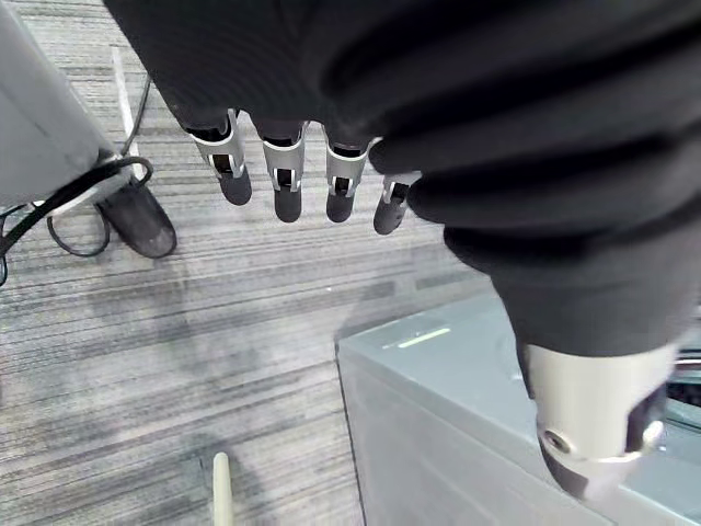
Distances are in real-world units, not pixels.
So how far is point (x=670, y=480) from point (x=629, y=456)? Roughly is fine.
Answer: Estimated: 158 mm.
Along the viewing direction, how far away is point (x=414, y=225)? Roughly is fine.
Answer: The camera is 629 mm from point (x=414, y=225).
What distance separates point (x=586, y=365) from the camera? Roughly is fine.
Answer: I'd say 73 mm.
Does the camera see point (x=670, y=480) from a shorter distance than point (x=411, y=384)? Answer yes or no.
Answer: yes
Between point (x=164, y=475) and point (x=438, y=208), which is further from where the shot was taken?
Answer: Point (x=164, y=475).
